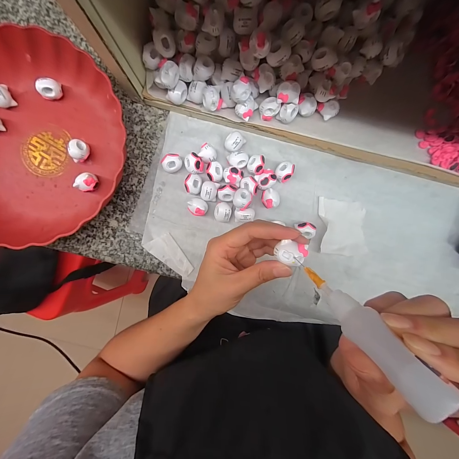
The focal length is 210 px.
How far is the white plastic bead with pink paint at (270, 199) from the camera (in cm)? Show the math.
Endpoints: (270, 188), (270, 208)
Real span ≈ 2.7 cm
Span in pixels = 208 − 188 = 20 px
Distance from the camera = focal length × real span / span in pixels = 210 × 2.7 / 20 = 28.4 cm
